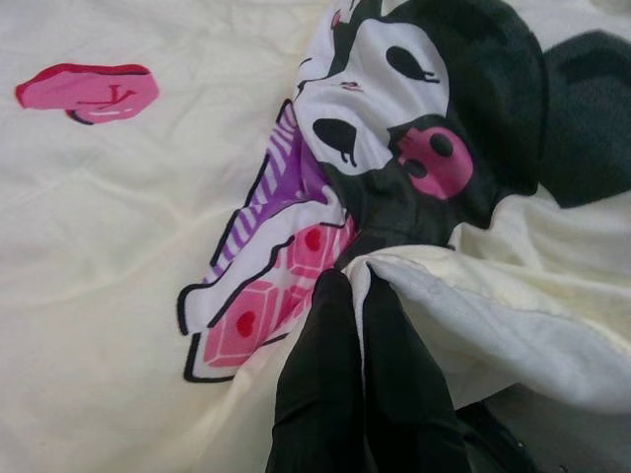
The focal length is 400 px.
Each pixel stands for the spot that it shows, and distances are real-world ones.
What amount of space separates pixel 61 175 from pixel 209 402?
12.1 centimetres

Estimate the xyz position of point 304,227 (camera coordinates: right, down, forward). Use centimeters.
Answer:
(-0.6, -0.3, 16.4)

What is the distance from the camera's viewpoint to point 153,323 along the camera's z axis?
0.488 ft

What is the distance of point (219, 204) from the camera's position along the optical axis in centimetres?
18.2

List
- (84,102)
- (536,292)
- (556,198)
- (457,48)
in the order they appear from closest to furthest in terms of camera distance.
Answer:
(536,292), (556,198), (457,48), (84,102)

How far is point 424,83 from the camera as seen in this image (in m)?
0.174

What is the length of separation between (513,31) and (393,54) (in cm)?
4.9

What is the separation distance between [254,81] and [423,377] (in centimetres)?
20.8

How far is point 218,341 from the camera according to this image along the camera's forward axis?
14.9 centimetres

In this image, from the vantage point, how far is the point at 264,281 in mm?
159

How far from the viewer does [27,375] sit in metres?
0.130

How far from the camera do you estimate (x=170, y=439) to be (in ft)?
0.427

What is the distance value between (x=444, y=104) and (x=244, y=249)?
104 millimetres

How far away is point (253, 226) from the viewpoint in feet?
0.574

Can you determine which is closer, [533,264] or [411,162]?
[533,264]

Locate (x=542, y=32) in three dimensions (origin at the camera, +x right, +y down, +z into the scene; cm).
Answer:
(8.5, -7.7, 15.2)

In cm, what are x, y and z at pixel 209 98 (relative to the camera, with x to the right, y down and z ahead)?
(-6.0, -7.5, 22.0)

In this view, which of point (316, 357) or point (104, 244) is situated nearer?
point (316, 357)

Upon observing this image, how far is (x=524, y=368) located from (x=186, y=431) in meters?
0.106

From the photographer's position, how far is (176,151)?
19.5 centimetres

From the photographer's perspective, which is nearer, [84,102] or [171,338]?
[171,338]

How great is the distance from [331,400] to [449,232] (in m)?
0.115

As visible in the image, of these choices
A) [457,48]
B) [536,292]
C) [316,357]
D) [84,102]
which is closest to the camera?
[316,357]
